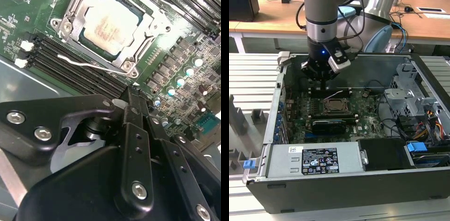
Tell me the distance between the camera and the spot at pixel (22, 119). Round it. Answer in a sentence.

The camera depth at the spot at pixel (22, 119) is 7 cm.

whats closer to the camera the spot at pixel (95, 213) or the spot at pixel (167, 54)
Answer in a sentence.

Of the spot at pixel (95, 213) and the spot at pixel (167, 54), the camera is closer to the spot at pixel (95, 213).

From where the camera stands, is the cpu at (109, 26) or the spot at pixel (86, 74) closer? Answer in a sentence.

Of the two, the cpu at (109, 26) and the spot at pixel (86, 74), the one nearest the camera is the cpu at (109, 26).

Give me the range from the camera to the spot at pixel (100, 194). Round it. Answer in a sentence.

The range from the camera to the spot at pixel (100, 194) is 6 cm.

